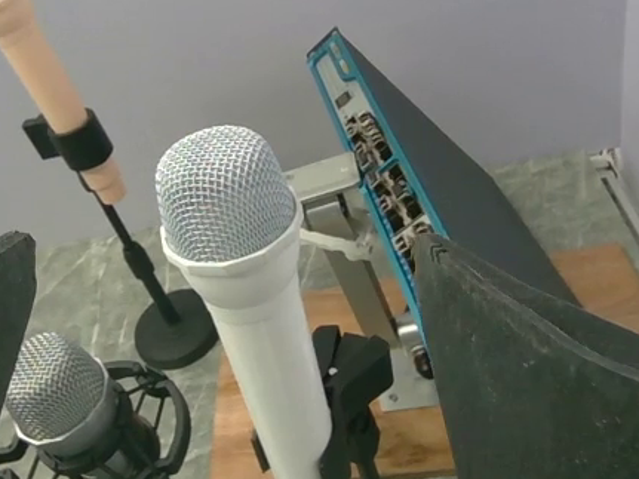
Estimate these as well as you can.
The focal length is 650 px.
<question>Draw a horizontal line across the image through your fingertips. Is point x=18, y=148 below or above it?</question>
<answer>above</answer>
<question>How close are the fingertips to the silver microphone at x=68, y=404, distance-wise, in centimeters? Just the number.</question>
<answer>19.2</answer>
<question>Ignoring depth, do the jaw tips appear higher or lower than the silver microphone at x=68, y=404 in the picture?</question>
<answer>higher</answer>
